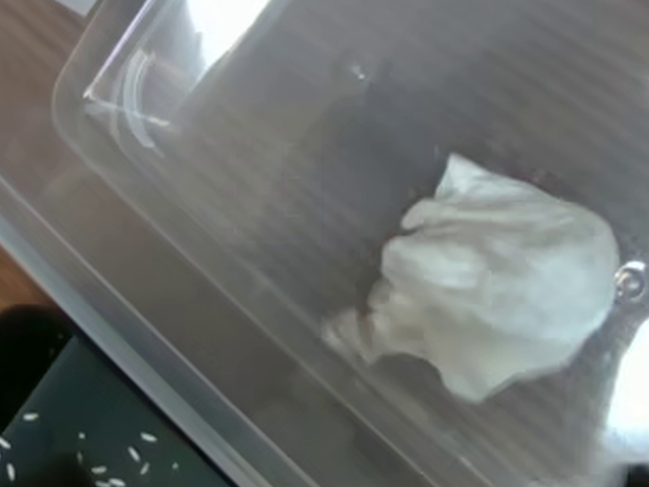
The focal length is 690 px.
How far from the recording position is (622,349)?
224mm

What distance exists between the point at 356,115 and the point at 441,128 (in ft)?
0.10

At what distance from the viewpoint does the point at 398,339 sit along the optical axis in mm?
221

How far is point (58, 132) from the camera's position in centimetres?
28.8

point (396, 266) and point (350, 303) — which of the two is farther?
point (350, 303)

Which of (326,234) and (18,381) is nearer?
(326,234)

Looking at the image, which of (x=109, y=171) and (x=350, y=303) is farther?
(x=109, y=171)

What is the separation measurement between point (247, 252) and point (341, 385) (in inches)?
2.42

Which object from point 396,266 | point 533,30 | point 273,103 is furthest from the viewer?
point 273,103

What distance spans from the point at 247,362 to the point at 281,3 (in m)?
0.14

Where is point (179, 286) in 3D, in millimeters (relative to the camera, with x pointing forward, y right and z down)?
(272, -56, 17)

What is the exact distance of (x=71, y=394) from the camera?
0.927ft

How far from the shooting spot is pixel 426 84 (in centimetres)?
24.7

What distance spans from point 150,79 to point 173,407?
0.16 metres

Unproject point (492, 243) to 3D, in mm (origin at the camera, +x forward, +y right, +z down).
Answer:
(207, 51, 0)

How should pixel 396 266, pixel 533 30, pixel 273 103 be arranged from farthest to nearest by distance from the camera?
pixel 273 103 > pixel 533 30 > pixel 396 266

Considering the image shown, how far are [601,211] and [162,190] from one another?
0.16 metres

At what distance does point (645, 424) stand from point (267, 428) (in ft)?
0.44

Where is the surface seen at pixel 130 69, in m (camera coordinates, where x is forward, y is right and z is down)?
(0.281, -0.077, -0.070)

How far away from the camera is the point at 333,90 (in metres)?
0.26

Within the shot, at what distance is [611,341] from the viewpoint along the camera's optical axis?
0.739ft

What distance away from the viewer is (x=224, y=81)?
0.885 feet

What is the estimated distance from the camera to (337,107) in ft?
0.84
